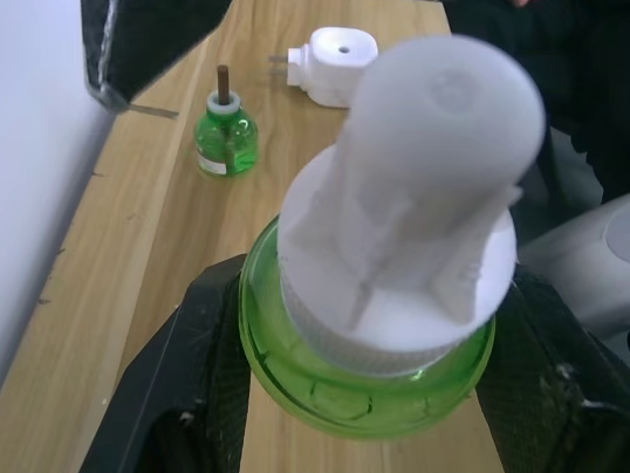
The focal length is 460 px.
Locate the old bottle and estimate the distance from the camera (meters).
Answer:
(224, 139), 0.301 meters

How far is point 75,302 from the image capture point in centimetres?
26.3

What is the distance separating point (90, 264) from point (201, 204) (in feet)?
0.252

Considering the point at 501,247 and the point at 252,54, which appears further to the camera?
the point at 252,54

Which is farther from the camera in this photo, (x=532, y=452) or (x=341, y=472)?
(x=341, y=472)

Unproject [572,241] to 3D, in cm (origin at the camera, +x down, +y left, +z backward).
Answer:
(0.4, -20.3, -36.2)

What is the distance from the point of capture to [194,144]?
34.0cm

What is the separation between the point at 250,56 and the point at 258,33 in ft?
0.132

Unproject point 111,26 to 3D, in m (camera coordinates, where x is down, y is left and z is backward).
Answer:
(-0.029, 0.028, -0.063)

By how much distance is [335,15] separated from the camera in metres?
0.453

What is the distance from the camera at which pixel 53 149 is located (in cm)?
30.0

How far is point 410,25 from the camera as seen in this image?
450mm

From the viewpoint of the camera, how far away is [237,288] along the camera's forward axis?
7.5cm

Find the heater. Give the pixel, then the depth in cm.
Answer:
(334,63), 34.4 cm

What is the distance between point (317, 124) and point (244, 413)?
305 mm

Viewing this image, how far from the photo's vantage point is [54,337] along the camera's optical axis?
0.251 m

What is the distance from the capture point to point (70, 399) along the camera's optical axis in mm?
232

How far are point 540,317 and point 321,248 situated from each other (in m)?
0.034

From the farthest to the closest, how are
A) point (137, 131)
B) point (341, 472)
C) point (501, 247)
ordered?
point (137, 131)
point (341, 472)
point (501, 247)
